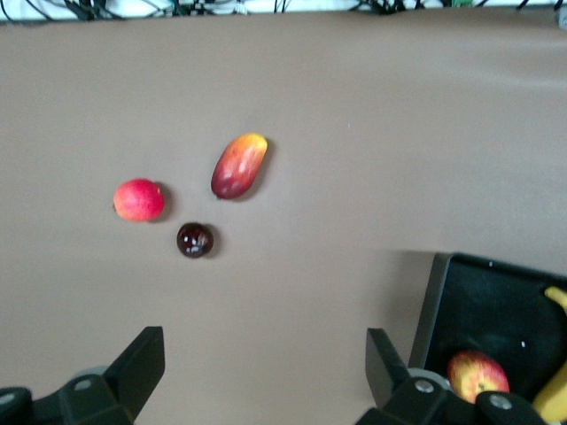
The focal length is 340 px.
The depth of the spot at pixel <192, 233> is 56 centimetres.
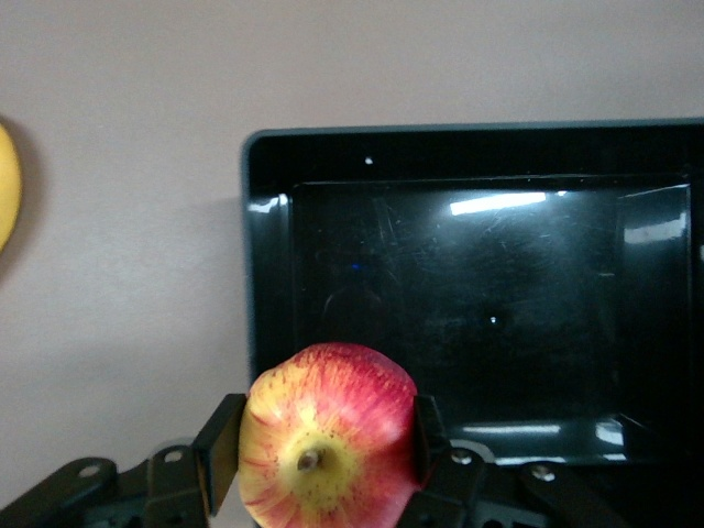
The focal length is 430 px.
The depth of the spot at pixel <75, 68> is 32 centimetres.
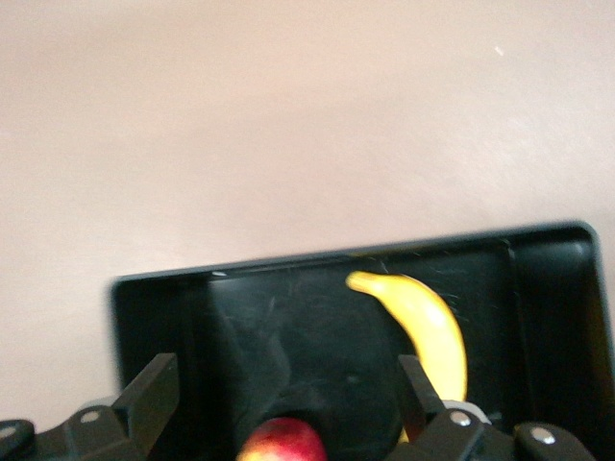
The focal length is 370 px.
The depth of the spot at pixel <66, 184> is 37 centimetres.
